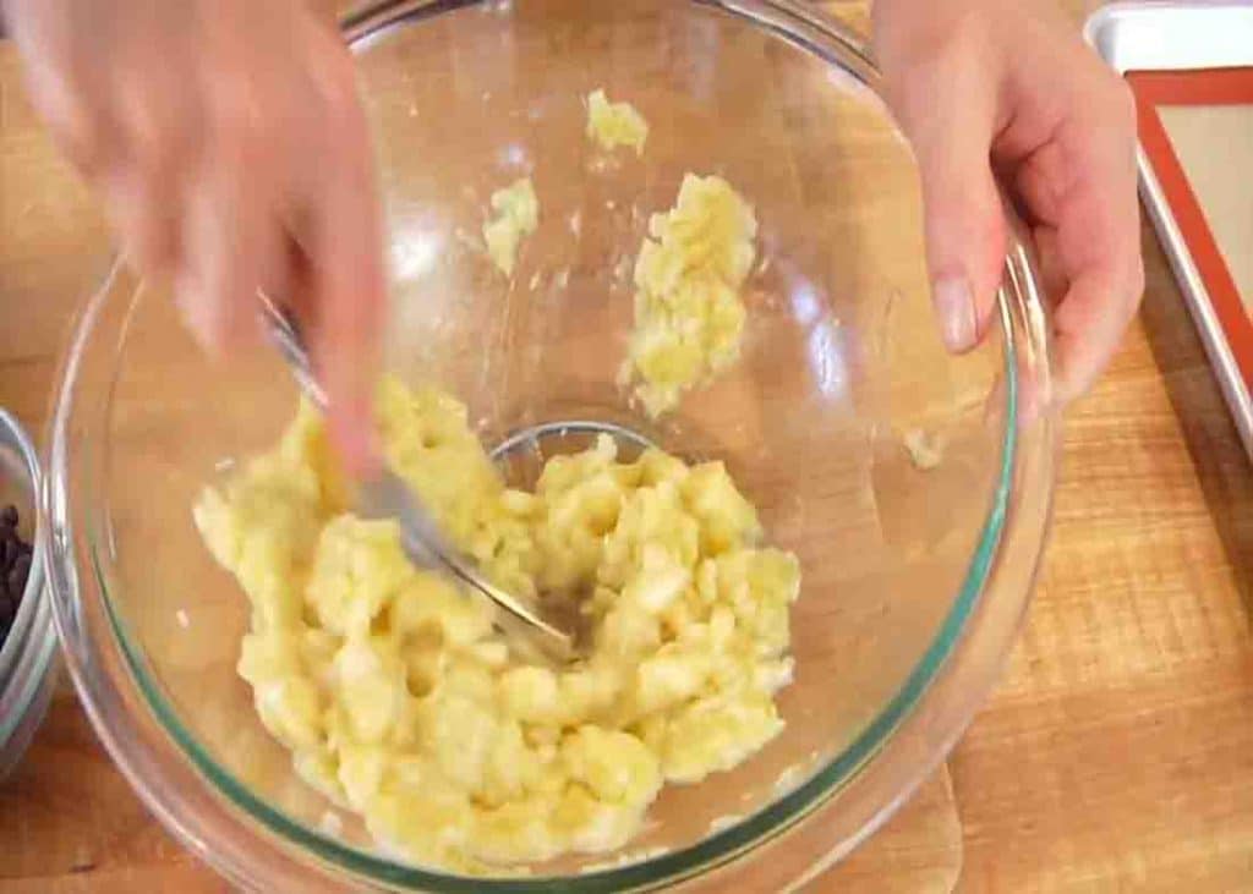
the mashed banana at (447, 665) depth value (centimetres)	53.0
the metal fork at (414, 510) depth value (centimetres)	54.1
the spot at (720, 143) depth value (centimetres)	60.9
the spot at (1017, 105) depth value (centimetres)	55.0
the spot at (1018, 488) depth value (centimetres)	50.9
